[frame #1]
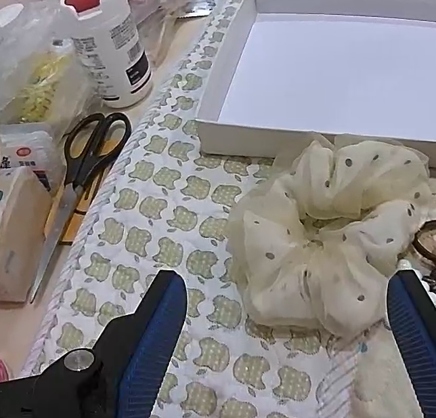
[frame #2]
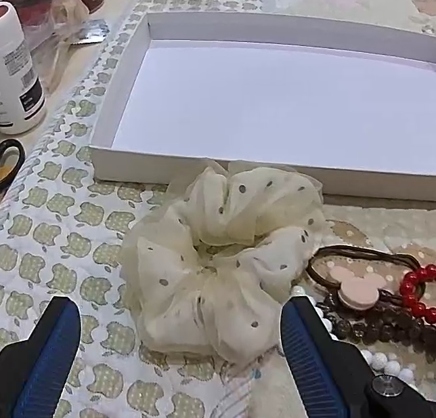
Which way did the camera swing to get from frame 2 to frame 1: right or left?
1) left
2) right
1
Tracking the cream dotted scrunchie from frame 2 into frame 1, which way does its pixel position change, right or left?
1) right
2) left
1
